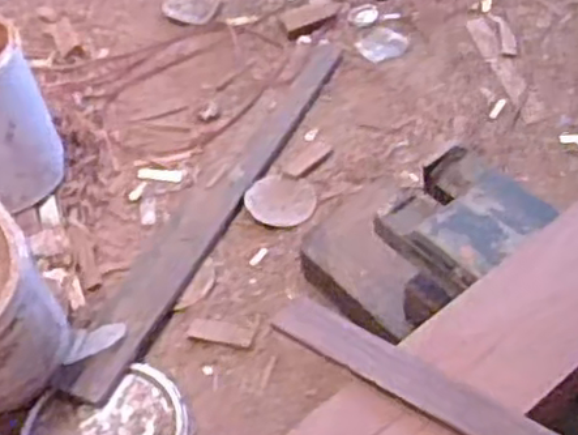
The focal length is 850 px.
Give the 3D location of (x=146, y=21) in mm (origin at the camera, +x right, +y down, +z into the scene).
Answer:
(-218, -303, 1399)

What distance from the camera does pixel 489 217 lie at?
2.622ft

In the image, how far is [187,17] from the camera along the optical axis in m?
1.39

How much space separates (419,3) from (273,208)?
455 millimetres

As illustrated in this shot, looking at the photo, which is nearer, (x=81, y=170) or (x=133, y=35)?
(x=81, y=170)

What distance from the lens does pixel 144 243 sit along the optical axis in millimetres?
1096

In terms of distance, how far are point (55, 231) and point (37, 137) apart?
0.12 m

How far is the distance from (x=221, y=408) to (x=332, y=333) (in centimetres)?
34.0

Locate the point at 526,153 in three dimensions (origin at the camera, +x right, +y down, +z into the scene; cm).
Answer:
(32.3, -8.6, 113.1)

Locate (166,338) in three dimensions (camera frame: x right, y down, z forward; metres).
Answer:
(-0.142, 0.144, 1.011)

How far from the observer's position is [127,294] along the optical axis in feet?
3.41

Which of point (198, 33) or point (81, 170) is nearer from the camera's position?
point (81, 170)

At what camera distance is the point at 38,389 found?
95.0 centimetres

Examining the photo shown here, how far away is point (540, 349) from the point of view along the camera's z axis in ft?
2.03

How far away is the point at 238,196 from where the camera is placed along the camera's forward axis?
1.13 metres

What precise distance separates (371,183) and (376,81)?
0.629 feet

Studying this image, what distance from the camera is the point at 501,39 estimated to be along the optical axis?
129.4 cm

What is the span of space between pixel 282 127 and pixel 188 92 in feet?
0.57

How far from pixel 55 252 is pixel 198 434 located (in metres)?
0.32

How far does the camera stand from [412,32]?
1.30 m

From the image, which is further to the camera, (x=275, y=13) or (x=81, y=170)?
(x=275, y=13)
